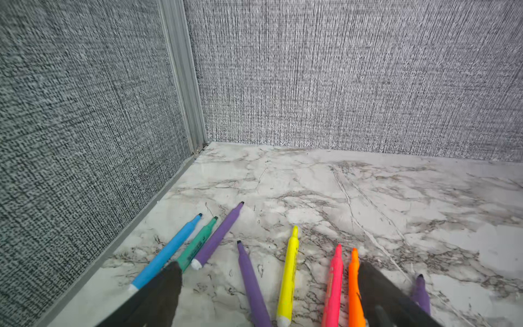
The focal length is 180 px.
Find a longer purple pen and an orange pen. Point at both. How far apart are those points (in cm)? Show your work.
Longer purple pen: pixel (207, 250), depth: about 24.2 cm
Orange pen: pixel (355, 305), depth: about 19.4 cm
Offset in the image plane: about 17.5 cm
Depth offset = 24.2 - 19.4 = 4.8 cm
Distance = sqrt(offset in the image plane^2 + depth offset^2) = sqrt(17.5^2 + 4.8^2) = 18.1 cm
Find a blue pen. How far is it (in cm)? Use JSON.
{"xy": [175, 245], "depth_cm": 24.8}
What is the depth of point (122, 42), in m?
0.332
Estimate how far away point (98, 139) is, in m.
0.303
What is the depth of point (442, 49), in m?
0.410
